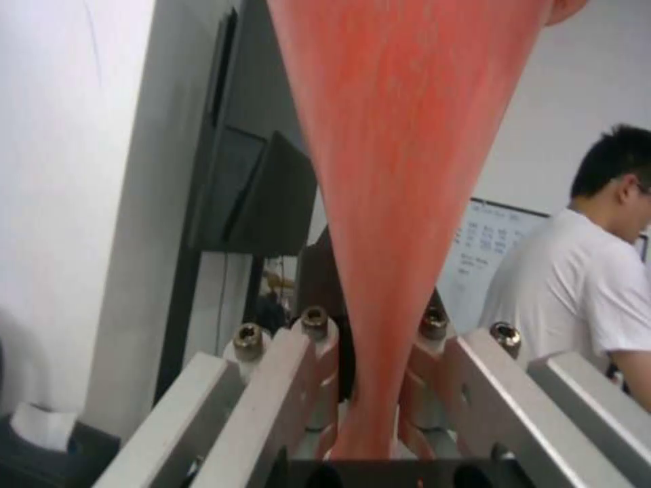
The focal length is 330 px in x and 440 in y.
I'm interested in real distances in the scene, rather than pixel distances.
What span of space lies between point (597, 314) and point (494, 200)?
1.782 metres

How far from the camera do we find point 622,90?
2.289 m

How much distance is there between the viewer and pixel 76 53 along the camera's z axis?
0.636 metres

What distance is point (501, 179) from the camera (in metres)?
2.372

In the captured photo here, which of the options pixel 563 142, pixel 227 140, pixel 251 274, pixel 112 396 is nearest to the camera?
pixel 227 140

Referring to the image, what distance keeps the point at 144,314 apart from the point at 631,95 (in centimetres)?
312.4

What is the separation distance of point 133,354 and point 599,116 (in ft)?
9.814

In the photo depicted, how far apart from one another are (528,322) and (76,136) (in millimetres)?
1087

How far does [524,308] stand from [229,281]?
0.875 m

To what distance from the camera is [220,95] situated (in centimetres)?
72.3

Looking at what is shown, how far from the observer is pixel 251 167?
0.711 metres

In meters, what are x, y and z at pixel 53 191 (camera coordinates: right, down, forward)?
(-0.565, -0.085, 0.652)

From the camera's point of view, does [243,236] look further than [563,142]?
No

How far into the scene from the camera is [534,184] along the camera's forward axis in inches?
92.52

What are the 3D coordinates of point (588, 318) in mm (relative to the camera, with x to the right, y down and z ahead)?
(616, 128, 765)

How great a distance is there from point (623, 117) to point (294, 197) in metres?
2.545

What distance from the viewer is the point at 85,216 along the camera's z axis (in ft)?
2.121

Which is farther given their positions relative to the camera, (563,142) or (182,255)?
(563,142)

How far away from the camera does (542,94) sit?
234.4 centimetres

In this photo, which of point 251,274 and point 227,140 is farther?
point 251,274

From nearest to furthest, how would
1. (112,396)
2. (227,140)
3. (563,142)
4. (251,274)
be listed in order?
1. (227,140)
2. (112,396)
3. (251,274)
4. (563,142)

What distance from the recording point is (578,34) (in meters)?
2.321

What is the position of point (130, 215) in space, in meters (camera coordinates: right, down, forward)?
(-0.421, -0.050, 0.681)
